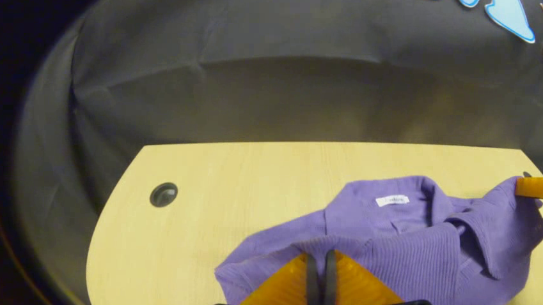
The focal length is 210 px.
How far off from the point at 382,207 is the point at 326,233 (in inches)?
3.49

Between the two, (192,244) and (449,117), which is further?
(449,117)

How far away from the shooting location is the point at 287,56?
0.295m

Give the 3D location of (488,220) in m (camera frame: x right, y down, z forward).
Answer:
(0.223, 0.080, 0.109)

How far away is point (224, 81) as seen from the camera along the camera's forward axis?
34.3cm

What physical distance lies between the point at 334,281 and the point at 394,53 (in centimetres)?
35.1

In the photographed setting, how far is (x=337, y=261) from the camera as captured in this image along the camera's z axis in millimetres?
112

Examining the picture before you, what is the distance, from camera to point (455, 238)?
0.105 meters

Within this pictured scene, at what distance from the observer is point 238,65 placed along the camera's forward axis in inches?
12.56

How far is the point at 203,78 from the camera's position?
345 millimetres

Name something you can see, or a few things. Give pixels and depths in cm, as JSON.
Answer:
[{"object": "purple ribbed garment", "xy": [410, 244], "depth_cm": 12.1}, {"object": "light wooden table", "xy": [218, 186], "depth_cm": 31.8}]

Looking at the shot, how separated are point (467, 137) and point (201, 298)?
1.972 feet

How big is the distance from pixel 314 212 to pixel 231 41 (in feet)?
1.069

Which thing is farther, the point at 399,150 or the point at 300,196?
the point at 399,150

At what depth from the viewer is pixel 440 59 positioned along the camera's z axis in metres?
0.226

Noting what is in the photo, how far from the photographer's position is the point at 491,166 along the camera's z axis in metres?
0.269

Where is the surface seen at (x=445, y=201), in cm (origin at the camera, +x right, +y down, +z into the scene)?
(23.5, 7.5, 19.7)

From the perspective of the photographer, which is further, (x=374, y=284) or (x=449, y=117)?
(x=449, y=117)
